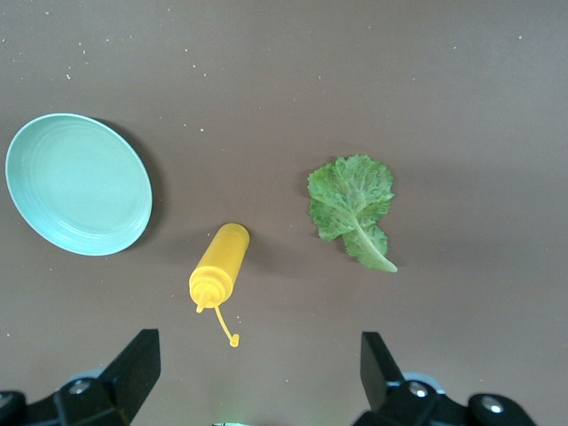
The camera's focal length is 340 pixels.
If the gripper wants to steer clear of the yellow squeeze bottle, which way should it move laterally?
Right
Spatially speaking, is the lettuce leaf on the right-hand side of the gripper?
Yes
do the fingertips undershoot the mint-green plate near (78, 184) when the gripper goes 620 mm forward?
No
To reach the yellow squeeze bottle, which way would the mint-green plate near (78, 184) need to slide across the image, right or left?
Right
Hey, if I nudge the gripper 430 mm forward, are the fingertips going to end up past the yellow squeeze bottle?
Yes
